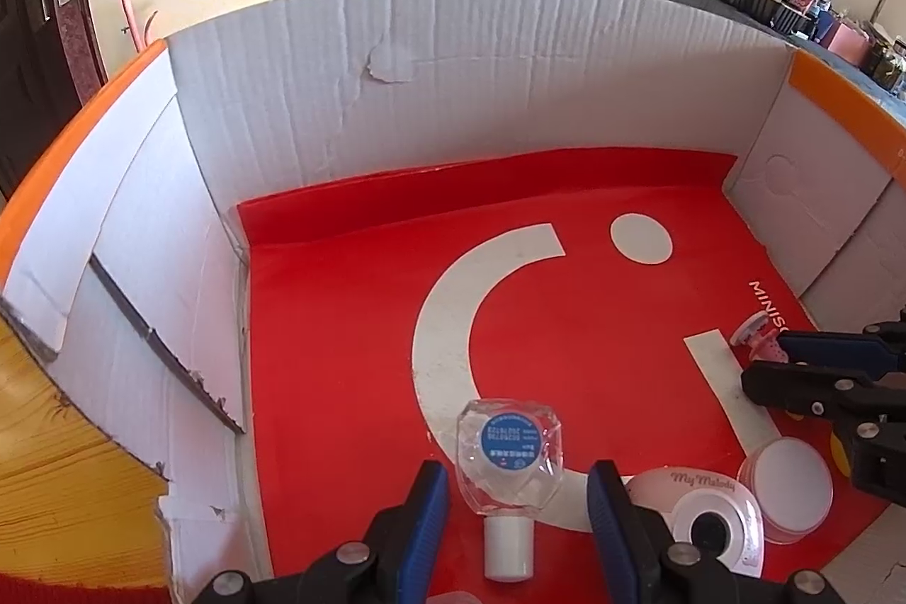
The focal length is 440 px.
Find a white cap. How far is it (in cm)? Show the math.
Location: (506, 531)
Endpoints: (484, 548), (533, 548)
Size in pixels = 533 - 484 = 49 px
Actual size ≈ 1.3 cm
Depth = focal length * actual size / size in pixels = 440 * 1.3 / 49 = 11.7 cm
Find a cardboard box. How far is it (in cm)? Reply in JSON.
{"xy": [841, 198], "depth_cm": 16.2}
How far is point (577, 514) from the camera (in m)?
0.13
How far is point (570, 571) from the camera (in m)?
0.12
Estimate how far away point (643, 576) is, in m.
0.07
